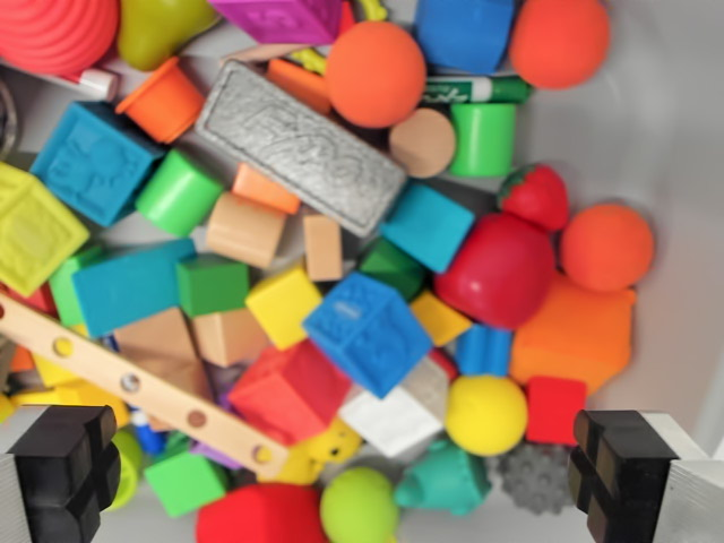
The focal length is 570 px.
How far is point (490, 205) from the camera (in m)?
0.419
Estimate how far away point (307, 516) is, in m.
0.438
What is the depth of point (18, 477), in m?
0.092
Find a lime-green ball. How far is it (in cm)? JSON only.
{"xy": [360, 514], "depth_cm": 42.8}
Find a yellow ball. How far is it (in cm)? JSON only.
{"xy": [487, 421], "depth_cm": 40.8}
